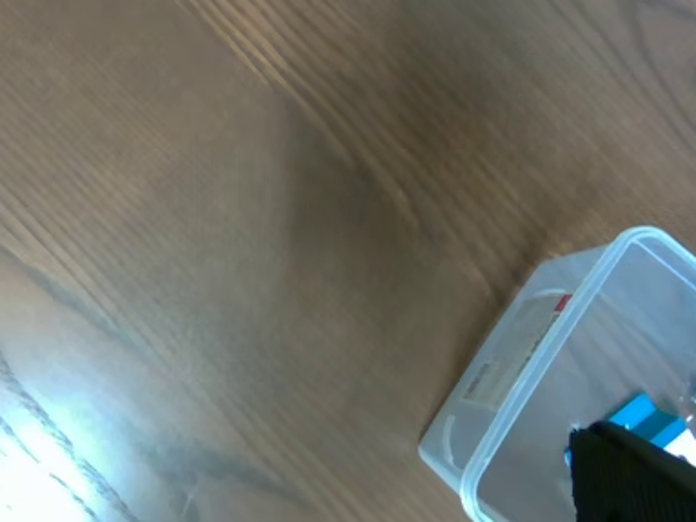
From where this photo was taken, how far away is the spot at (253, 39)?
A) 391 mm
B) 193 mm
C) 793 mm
A
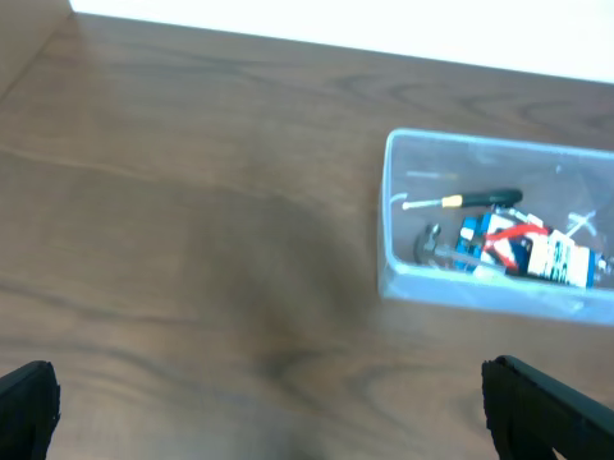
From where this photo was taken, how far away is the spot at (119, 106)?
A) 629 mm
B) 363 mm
A
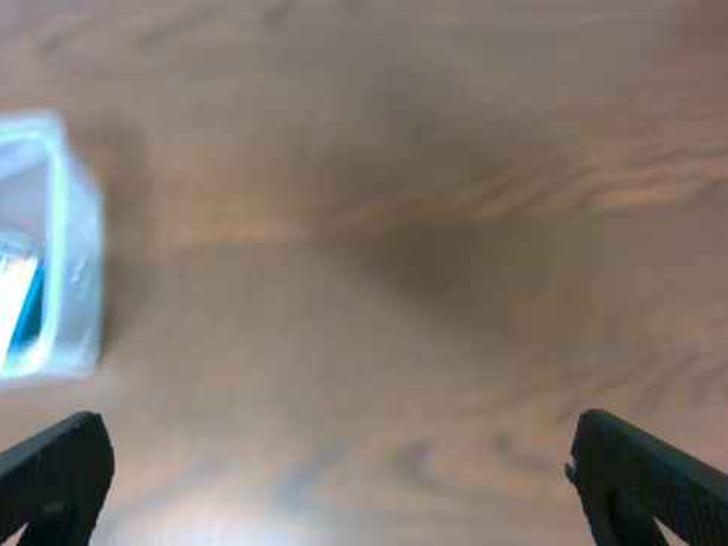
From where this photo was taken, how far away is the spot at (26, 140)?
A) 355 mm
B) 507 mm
A
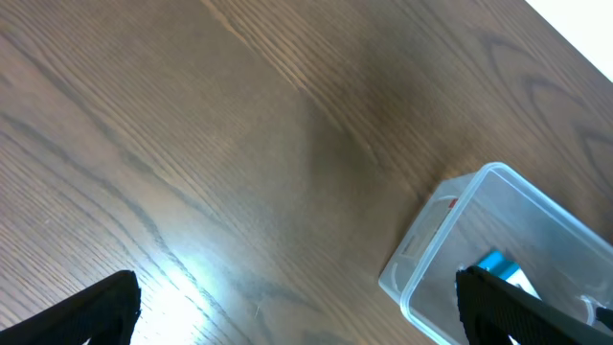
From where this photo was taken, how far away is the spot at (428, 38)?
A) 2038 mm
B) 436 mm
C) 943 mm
B
